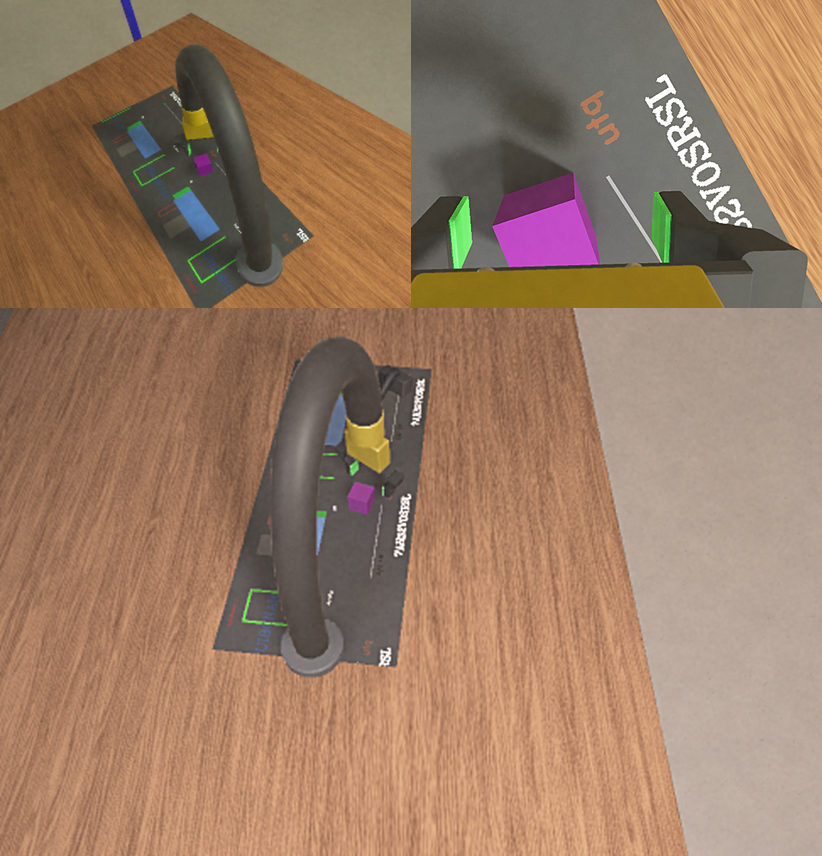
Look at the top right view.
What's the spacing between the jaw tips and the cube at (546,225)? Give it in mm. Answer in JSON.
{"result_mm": 16}
